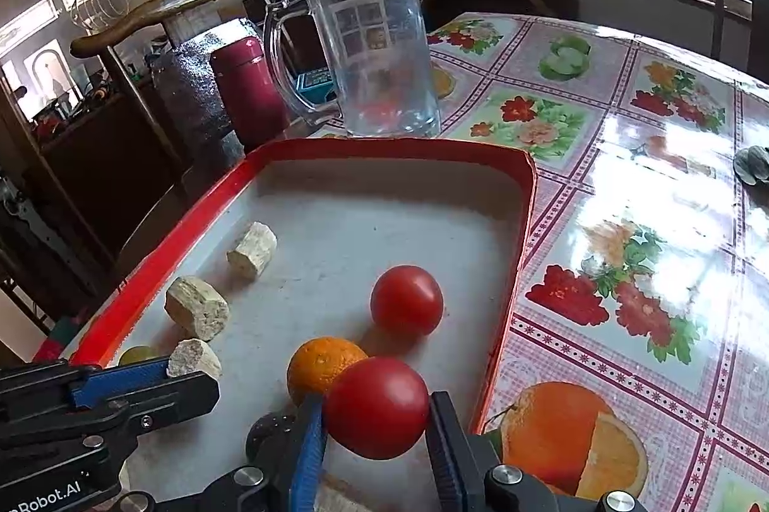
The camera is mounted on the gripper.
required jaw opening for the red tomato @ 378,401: 30 mm
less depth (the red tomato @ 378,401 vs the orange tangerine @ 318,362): the red tomato
